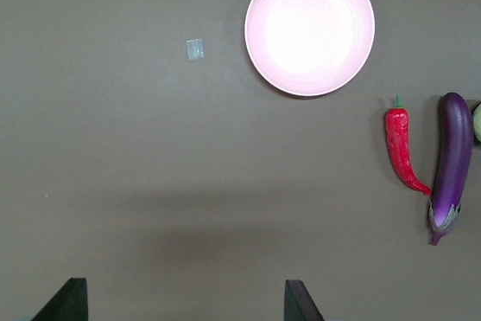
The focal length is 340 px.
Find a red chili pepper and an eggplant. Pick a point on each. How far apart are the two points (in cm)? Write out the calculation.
Red chili pepper: at (396, 116), depth ≈ 51.4 cm
Eggplant: at (456, 117), depth ≈ 51.0 cm
Difference in the image plane ≈ 9.0 cm
Depth difference = 51.4 - 51.0 = 0.4 cm
Total distance = sqrt(difference in the image plane^2 + depth difference^2) = sqrt(9.0^2 + 0.4^2) = 9.0 cm
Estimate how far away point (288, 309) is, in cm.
14.1
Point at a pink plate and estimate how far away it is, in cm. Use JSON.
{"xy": [310, 17], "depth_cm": 51.9}
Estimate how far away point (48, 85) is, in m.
0.544
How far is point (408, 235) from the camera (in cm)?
56.6
